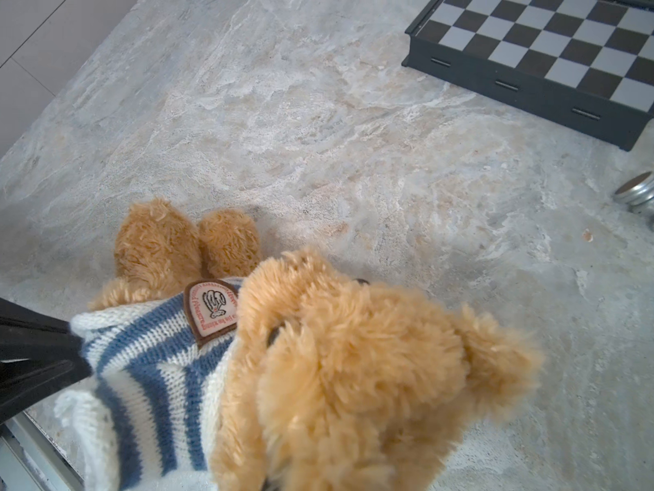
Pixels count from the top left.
Q1. Find how much deeper the spot at pixel (133, 147) is than the spot at pixel (631, 108) in this image. In mm, please. Roughly is fine.
A1. About 130 mm

Q2. I need to know: is the spot at pixel (41, 142) nearer the camera than the blue-and-white striped sweater near (153, 365) is?
A2. No

Q3. If I'm looking through this camera, how far away is the spot at pixel (590, 438)? In mm, please. Roughly is fine.
A3. About 207 mm

